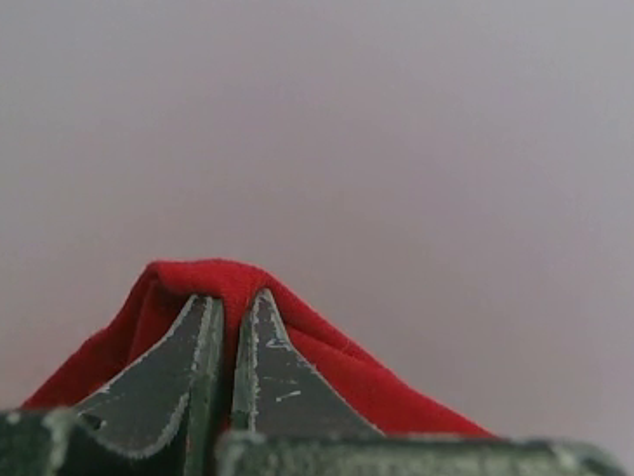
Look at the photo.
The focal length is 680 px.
the surface at (482,19)-the surface at (136,266) closer to camera: The surface at (482,19)
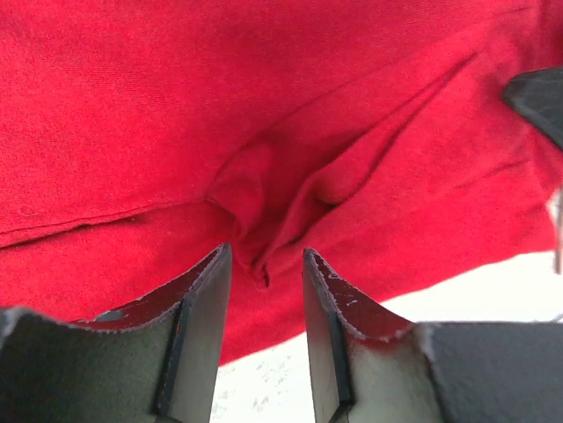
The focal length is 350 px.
the surface at (268,43)-the surface at (258,378) closer to camera: The surface at (268,43)
